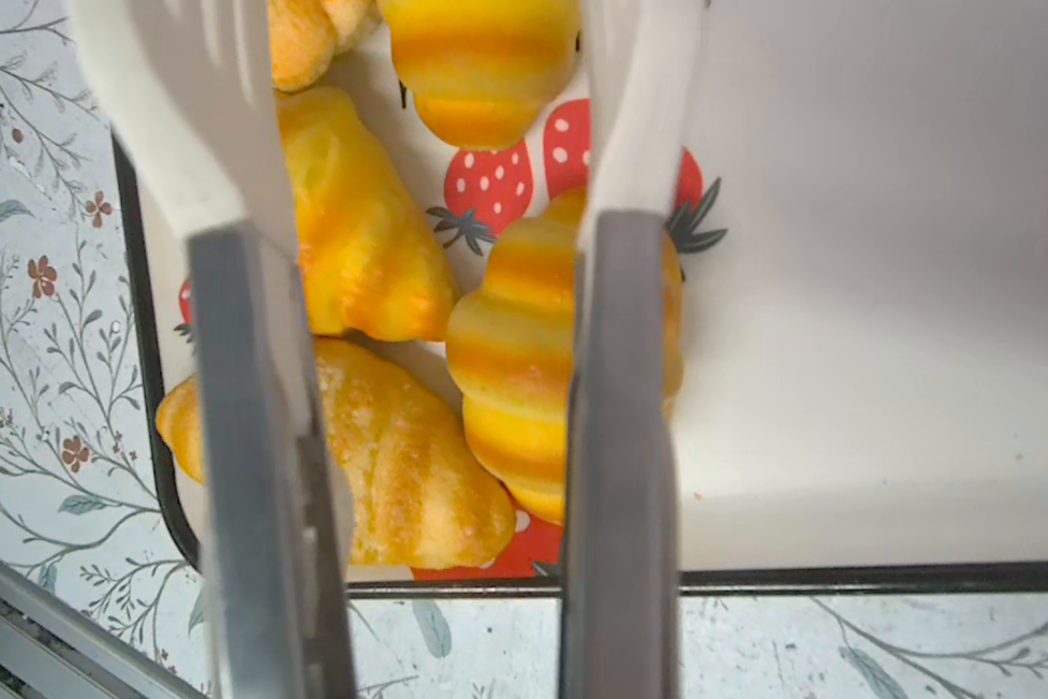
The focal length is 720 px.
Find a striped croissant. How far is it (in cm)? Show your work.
Position in the image: (379, 279)
Edge pixels: (343, 92), (390, 340)
Size in pixels = sqrt((390 - 343)^2 + (340 - 92)^2) = 252 px
Actual size: about 7.8 cm
Depth = focal length * actual size / size in pixels = 720 * 7.8 / 252 = 22.3 cm
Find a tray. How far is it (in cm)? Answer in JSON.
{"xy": [1030, 194], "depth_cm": 18.6}
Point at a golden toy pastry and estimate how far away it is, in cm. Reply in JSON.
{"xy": [480, 6], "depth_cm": 20.0}
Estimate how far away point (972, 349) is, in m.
0.19
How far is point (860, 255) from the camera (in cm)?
20.1
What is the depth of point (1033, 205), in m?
0.19
